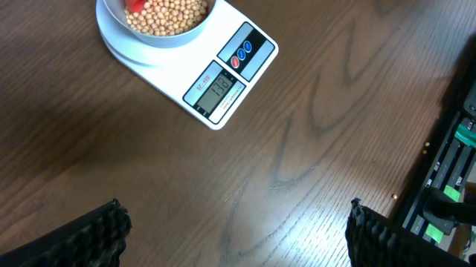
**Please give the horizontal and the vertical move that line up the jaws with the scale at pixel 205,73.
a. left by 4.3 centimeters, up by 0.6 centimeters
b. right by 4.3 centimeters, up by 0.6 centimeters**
a.

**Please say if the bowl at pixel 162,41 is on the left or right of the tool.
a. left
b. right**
a.

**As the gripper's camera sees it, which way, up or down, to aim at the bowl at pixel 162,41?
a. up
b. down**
a.

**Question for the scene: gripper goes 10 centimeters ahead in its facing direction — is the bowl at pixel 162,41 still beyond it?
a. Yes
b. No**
a.

